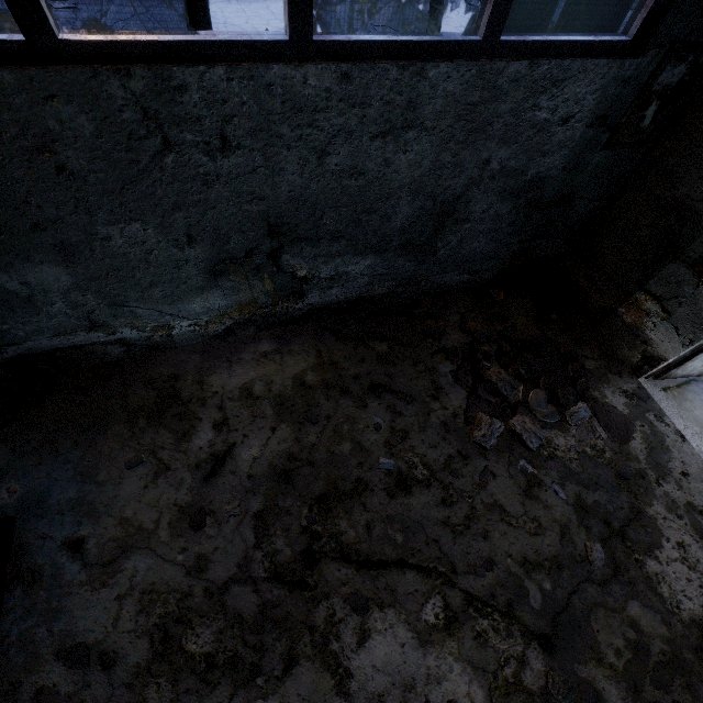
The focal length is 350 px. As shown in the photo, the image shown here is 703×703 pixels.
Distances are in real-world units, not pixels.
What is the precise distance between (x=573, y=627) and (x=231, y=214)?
4395mm

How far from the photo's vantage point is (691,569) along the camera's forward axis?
323 cm

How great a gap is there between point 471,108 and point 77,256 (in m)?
3.24

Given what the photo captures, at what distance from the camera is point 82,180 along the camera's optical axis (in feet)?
7.54

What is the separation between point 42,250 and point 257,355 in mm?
2023

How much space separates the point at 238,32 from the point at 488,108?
186cm

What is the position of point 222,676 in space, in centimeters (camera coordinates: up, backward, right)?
(-236, -256, -94)

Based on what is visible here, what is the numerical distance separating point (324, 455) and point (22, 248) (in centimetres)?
291

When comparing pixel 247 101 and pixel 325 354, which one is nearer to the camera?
pixel 247 101

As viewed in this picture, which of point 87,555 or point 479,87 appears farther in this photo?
point 87,555

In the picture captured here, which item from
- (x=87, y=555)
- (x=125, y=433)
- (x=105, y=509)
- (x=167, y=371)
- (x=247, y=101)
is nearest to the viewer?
(x=247, y=101)

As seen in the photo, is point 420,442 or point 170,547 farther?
point 420,442

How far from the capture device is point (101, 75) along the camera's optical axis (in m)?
1.91

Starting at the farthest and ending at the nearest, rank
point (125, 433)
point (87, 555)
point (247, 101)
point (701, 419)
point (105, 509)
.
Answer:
point (701, 419) → point (125, 433) → point (105, 509) → point (87, 555) → point (247, 101)

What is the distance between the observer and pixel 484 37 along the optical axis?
2.36m

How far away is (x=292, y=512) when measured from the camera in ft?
10.4

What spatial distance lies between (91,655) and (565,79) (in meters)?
5.60

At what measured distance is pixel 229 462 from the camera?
335cm

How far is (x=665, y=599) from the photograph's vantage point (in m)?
3.08

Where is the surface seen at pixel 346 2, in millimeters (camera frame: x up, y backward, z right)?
(11418, -11508, -162)

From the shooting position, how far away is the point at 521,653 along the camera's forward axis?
2.79 meters

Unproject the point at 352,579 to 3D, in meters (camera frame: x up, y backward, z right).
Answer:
(-1.91, -2.95, 0.00)

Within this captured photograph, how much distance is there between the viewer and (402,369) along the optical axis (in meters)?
4.09
